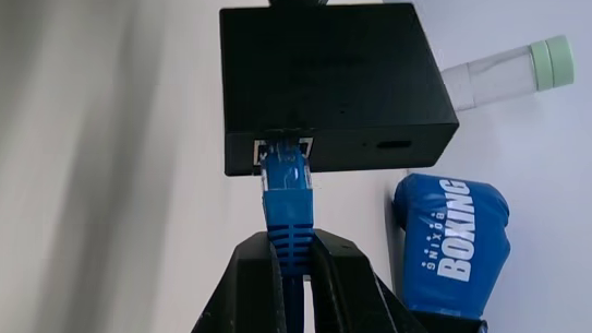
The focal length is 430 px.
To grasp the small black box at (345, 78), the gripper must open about 0.05 meters.
